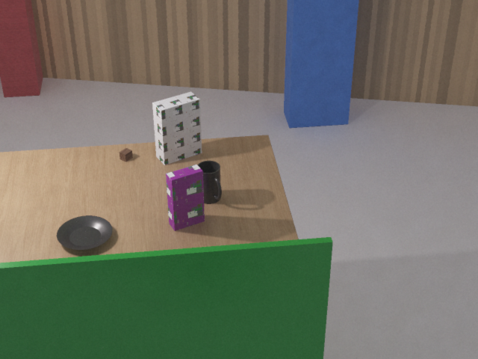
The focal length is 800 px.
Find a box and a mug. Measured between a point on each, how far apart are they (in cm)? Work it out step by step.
Box: at (177, 128), depth ≈ 263.2 cm
Mug: at (211, 181), depth ≈ 245.2 cm
Gap in the image plane ≈ 21.1 cm
Depth gap = 263.2 - 245.2 = 18.0 cm
Distance = √(gap in the image plane² + depth gap²) = √(21.1² + 18.0²) = 27.7 cm
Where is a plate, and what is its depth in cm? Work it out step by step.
Pixel: (84, 232)
Edges: (57, 232), (111, 232)
Size in pixels = 111 - 57 = 54 px
Physical size ≈ 16.0 cm
Depth = focal length · physical size / size in pixels = 800 · 16.0 / 54 = 237.0 cm
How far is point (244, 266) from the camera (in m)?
1.94
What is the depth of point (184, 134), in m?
2.66
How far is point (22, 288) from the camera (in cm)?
189.2
